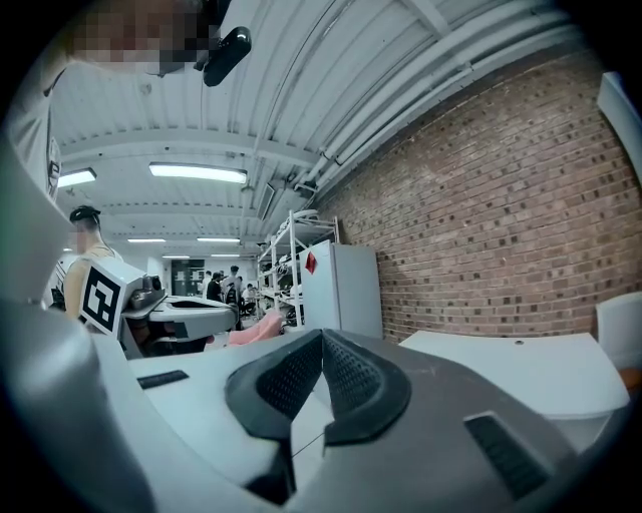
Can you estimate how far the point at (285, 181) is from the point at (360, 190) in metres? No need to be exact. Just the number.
1.3

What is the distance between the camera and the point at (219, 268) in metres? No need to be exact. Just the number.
4.4

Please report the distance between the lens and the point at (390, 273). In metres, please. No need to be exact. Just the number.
1.3

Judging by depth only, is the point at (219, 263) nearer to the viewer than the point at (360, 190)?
Nope

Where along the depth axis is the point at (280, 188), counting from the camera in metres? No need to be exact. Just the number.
2.3

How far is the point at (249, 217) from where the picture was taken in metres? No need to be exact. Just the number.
3.3

